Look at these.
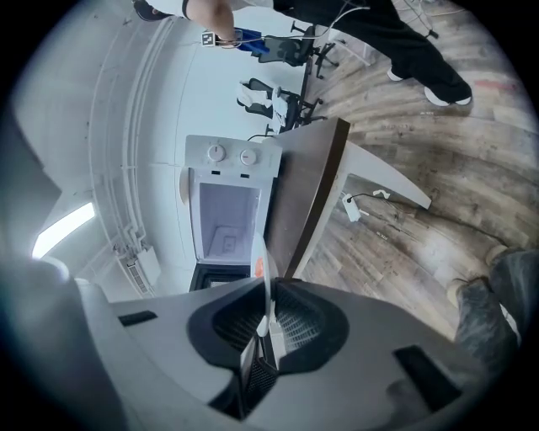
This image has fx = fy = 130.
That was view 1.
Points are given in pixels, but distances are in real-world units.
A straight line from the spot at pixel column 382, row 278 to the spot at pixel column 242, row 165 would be 97.0 cm long.
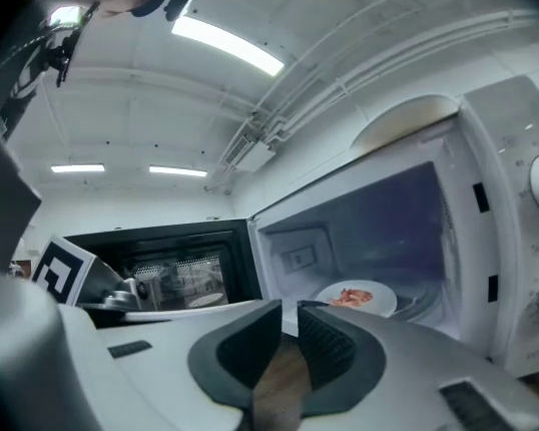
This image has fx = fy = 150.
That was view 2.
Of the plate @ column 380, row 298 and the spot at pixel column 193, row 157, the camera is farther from the spot at pixel column 193, row 157.
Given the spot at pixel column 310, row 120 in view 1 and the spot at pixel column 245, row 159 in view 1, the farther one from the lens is the spot at pixel column 310, row 120 in view 1.
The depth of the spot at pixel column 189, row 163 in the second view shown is 349.6 cm.
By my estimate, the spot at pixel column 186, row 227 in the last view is 23.2 cm from the camera.
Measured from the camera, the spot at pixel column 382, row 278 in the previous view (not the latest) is 58.4 cm away.
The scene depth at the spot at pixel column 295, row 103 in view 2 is 225.2 cm.
